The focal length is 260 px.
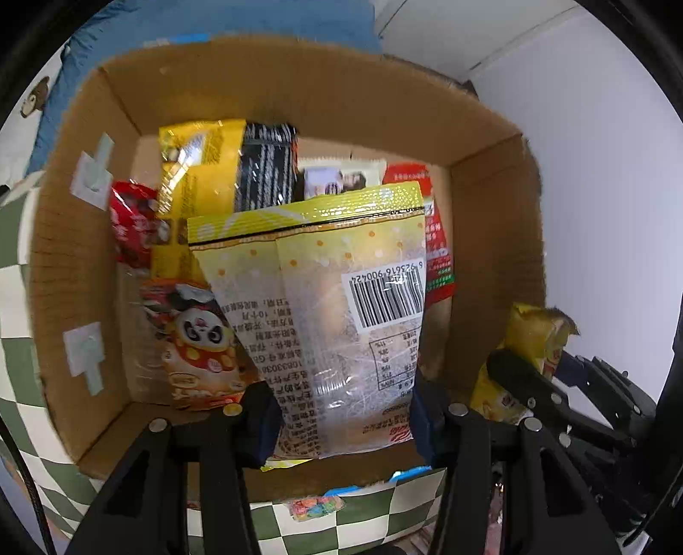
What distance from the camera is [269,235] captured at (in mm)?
82

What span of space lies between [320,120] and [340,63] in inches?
2.42

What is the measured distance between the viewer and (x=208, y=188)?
0.14m

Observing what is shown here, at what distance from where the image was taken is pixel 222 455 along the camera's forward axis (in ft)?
0.18

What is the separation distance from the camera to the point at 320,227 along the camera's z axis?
8.4 cm

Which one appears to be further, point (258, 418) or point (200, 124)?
point (200, 124)

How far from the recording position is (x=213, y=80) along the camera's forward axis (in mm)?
117

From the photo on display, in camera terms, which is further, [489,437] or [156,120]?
[156,120]

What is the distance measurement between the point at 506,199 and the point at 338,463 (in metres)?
0.24

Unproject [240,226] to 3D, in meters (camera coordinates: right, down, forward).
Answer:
(-0.033, -0.017, 0.081)

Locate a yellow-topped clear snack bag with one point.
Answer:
(332, 308)

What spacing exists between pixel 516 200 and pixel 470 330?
0.13 m

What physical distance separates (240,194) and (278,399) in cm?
12.5

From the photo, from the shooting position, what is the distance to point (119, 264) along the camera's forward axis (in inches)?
6.05

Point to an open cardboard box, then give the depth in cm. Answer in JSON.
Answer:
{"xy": [491, 240], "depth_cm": 21.3}

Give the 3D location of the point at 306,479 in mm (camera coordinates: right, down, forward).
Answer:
(-20, 111, 113)

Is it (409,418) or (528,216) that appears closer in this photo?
(409,418)

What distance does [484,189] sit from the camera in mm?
214

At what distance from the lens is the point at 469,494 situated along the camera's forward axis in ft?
0.13
